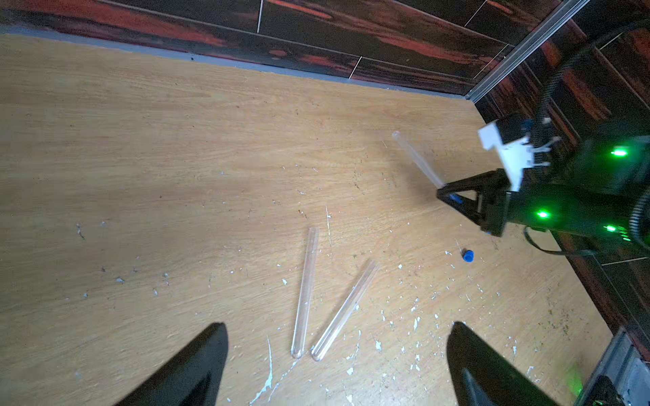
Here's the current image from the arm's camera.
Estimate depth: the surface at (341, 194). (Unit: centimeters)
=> Somewhere near 38.2 centimeters.
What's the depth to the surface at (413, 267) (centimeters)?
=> Depth: 38.6 centimeters.
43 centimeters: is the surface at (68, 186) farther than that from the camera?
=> Nope.
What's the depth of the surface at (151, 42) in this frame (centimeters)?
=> It's about 33.7 centimeters away.
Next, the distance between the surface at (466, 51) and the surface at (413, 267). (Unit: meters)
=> Approximately 0.553 meters.
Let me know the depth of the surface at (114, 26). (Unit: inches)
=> Looks like 12.0 inches.
